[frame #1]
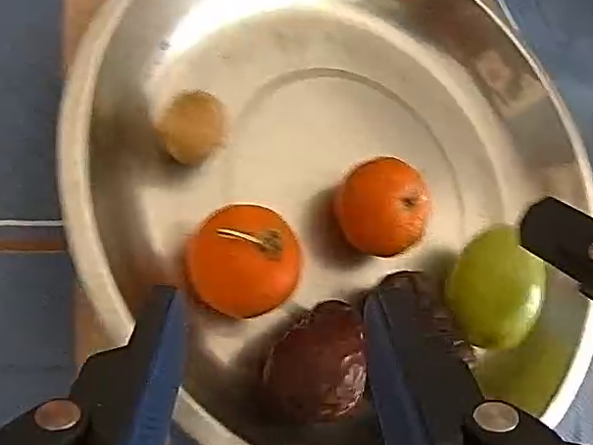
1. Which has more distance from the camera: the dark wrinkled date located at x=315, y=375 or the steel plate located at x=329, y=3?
My answer is the steel plate.
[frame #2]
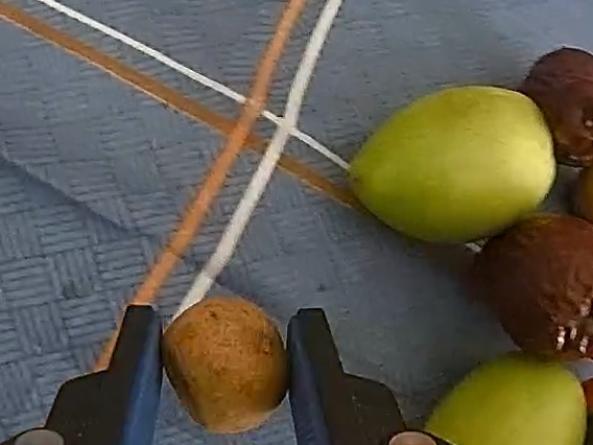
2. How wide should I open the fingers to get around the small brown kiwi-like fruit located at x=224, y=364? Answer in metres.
About 0.022m across.
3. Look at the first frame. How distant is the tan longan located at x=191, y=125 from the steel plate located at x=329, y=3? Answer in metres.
Best guess: 0.101m.
